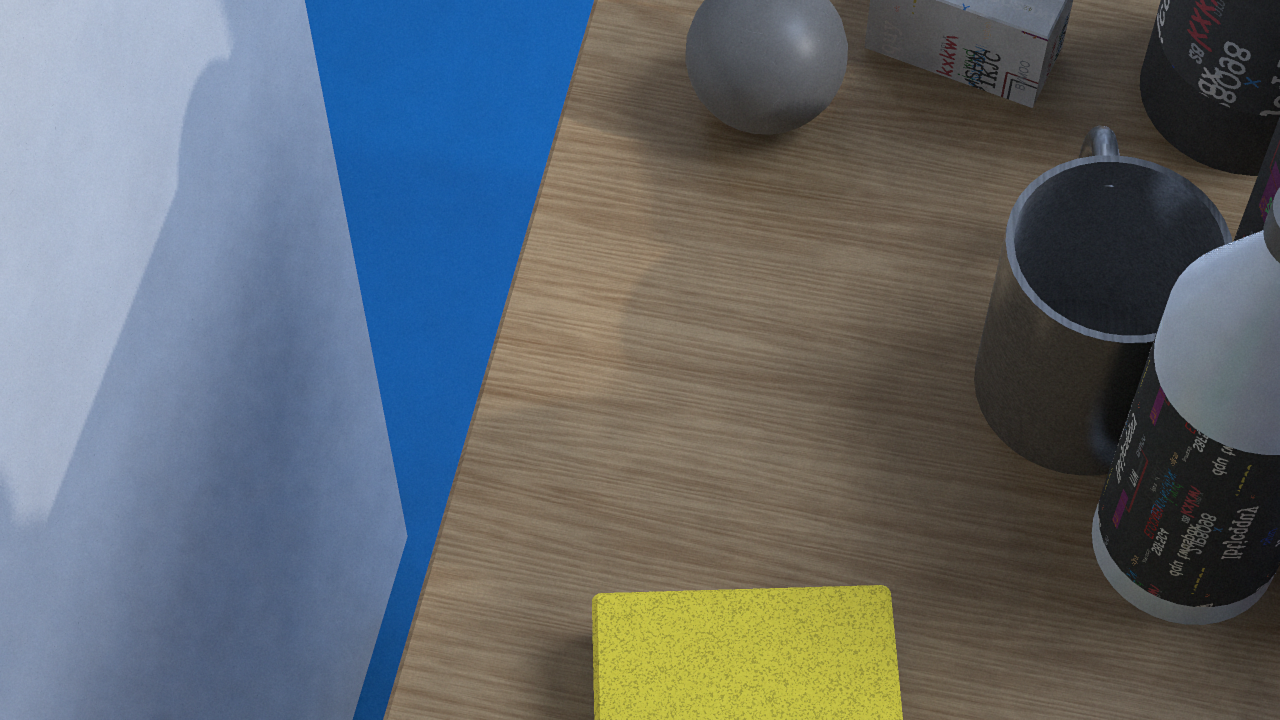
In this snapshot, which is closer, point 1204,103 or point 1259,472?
point 1259,472

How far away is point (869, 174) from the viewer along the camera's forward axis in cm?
96.7

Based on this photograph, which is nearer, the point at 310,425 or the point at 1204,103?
the point at 1204,103

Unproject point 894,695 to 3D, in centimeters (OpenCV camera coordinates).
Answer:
(8.8, 11.6, 80.8)

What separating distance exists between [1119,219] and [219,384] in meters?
0.55

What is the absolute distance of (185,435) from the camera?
1.20m

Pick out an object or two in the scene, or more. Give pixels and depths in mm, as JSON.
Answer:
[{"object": "ball", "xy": [766, 61], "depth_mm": 926}]

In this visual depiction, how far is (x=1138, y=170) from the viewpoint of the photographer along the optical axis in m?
0.85

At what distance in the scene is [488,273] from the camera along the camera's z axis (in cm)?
194.7

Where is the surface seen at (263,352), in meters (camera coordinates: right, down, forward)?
(-0.213, -0.004, 1.321)

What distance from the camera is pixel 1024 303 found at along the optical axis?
0.83 m

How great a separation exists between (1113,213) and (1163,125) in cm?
11.1

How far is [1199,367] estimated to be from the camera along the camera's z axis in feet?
2.42

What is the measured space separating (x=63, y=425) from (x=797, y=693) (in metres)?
0.39

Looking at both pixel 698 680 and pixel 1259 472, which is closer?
pixel 1259 472

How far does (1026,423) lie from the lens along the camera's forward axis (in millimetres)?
877

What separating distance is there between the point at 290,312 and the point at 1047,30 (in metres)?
0.57

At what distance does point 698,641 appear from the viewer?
32.24 inches
